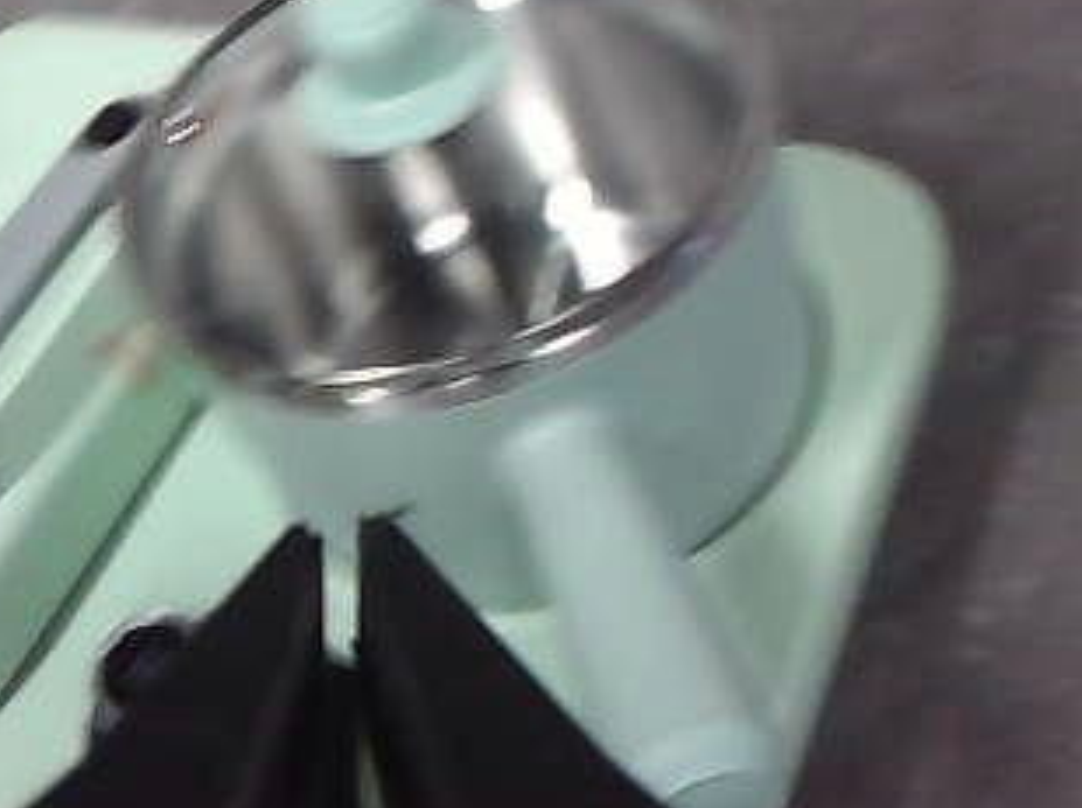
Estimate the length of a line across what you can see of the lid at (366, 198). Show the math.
True size ≈ 15.2 cm
Edge pixels: (153, 301), (749, 14)
Apparent size = √((749 − 153)² + (301 − 14)²) = 662 px
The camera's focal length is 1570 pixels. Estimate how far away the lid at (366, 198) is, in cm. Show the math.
Distance = focal length × true size / apparent size = 1570 × 15.2 / 662 = 36.0 cm
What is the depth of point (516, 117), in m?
0.386
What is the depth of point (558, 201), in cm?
38.3
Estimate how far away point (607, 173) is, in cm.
38.0
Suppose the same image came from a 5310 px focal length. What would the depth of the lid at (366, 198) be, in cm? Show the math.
Distance = focal length × true size / apparent size = 5310 × 15.2 / 662 = 121.9 cm
